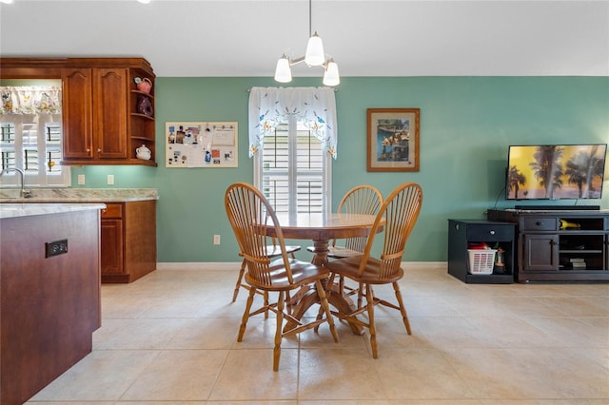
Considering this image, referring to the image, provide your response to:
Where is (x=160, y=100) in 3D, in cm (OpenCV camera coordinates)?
(-166, -118, 339)

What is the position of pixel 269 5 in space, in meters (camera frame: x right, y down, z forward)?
(-0.30, -1.69, 2.51)

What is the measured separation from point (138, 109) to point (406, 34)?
2871mm

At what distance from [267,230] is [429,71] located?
9.38 feet

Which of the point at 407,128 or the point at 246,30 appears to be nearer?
the point at 246,30

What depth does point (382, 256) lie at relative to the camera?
5.29 ft

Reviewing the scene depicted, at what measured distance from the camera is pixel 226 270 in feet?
11.1

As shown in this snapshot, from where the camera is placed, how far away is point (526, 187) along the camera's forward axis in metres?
3.11

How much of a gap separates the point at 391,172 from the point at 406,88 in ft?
3.22

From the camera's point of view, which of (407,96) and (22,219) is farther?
(407,96)

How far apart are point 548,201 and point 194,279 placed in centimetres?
403

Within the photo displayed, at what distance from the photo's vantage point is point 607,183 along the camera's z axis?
11.2 ft

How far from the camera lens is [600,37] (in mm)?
2842

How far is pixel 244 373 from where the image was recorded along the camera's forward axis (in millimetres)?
1470

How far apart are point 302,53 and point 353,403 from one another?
297cm

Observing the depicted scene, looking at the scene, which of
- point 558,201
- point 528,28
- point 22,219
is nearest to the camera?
point 22,219

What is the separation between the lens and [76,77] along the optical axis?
305cm

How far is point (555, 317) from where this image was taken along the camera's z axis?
2137mm

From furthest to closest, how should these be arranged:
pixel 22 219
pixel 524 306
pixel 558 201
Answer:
pixel 558 201
pixel 524 306
pixel 22 219

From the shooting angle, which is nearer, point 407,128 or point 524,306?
point 524,306

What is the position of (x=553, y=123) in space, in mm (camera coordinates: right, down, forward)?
(2888, -922, 3414)

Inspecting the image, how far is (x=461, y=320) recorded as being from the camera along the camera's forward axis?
6.77 feet

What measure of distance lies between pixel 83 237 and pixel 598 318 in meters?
3.42
